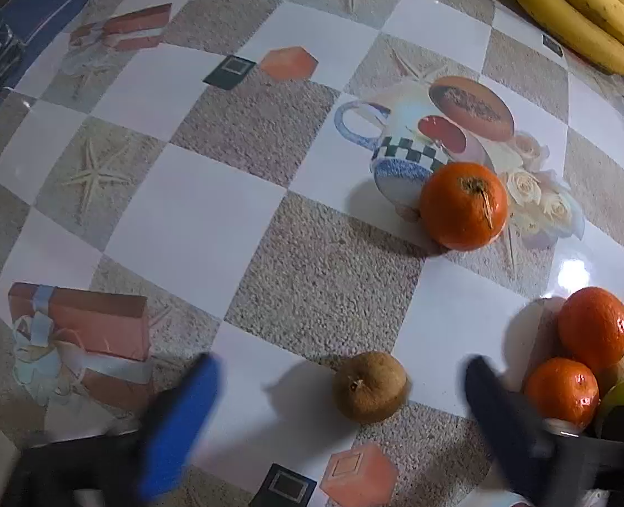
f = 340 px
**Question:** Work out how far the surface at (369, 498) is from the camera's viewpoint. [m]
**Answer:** About 0.112 m from the camera.

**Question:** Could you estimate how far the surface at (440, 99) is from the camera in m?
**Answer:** Close to 0.162 m.

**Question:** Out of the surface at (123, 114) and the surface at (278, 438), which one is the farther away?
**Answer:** The more distant is the surface at (123, 114).

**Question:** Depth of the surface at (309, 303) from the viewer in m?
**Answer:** Somewhere near 0.134 m.

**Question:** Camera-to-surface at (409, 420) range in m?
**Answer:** That's 0.122 m.

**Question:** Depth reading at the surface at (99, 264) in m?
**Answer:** 0.135 m from the camera.

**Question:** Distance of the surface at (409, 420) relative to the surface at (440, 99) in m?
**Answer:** Around 0.159 m.

